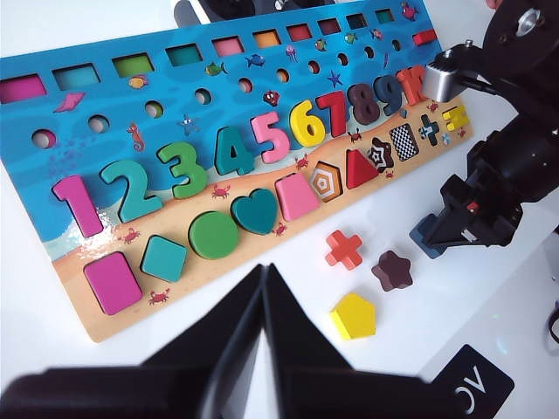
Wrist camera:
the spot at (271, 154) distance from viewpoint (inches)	12.4
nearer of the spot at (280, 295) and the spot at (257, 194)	spot at (280, 295)
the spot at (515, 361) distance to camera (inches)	15.9
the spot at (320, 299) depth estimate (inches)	12.3
